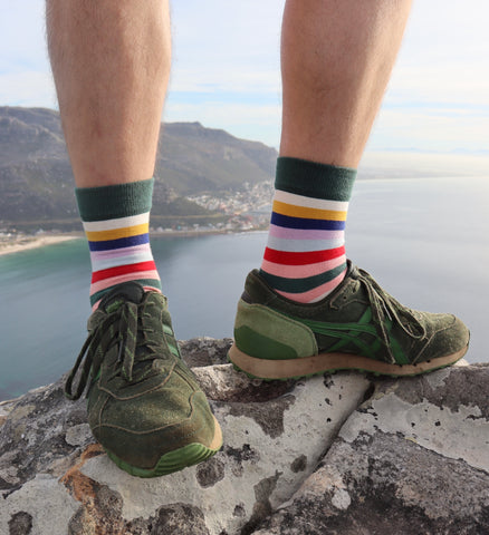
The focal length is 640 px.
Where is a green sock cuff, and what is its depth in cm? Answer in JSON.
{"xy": [314, 178], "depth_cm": 74.8}
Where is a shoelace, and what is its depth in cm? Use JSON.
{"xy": [103, 342], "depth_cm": 73.0}
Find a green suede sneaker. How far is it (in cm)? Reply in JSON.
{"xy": [341, 332], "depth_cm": 80.2}
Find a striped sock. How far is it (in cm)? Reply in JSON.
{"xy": [307, 230], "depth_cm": 77.9}
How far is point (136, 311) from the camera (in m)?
0.724
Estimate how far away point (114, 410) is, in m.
0.660
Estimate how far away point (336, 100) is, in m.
0.723
